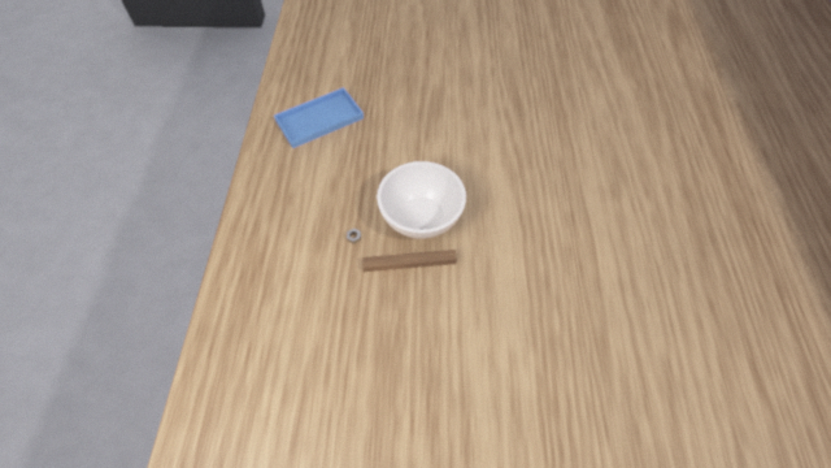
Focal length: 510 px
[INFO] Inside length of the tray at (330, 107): 0.087 m
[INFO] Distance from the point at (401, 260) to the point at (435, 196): 0.084 m
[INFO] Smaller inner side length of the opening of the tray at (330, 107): 0.047 m
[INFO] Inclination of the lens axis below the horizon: 57°
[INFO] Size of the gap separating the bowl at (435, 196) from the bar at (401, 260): 0.013 m
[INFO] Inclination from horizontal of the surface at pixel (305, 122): 0°
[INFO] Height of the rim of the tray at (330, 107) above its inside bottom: 0.008 m
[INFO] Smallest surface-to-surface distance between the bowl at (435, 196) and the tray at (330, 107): 0.114 m
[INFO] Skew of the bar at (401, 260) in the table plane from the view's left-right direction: 5°
